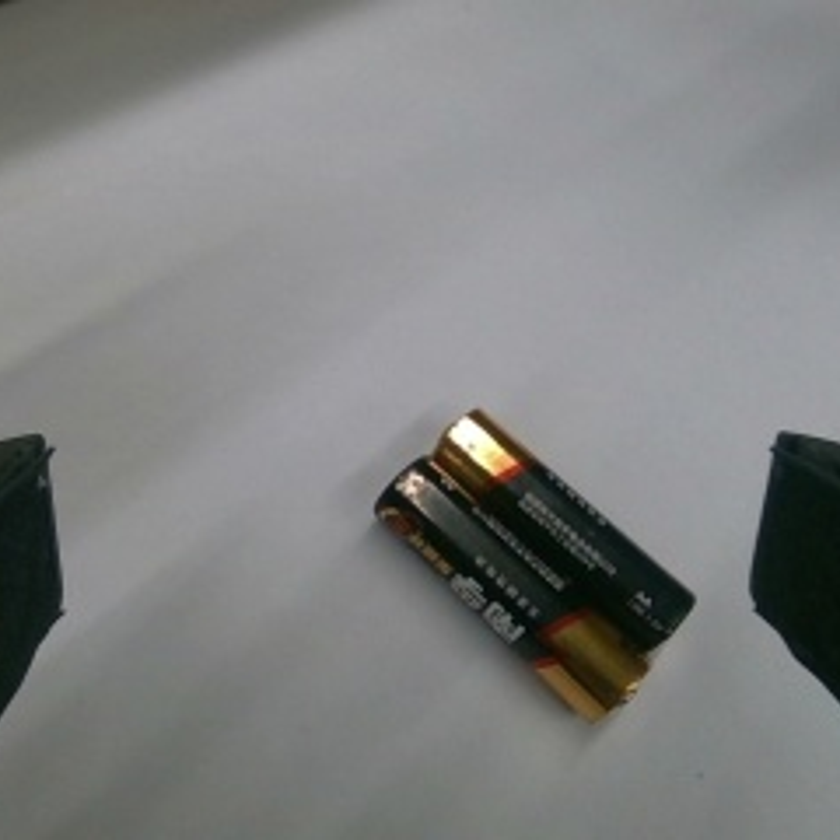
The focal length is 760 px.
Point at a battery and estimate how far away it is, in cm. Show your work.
Position in the image: (425, 509)
Endpoints: (397, 477), (626, 698)
Size in pixels = √((626 - 397)² + (698 - 477)²) = 318 px
True size ≈ 5.1 cm
Distance from the camera = focal length · true size / size in pixels = 760 · 5.1 / 318 = 12.2 cm
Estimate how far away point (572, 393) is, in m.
0.157
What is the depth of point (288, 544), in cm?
13.2
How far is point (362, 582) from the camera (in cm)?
13.0
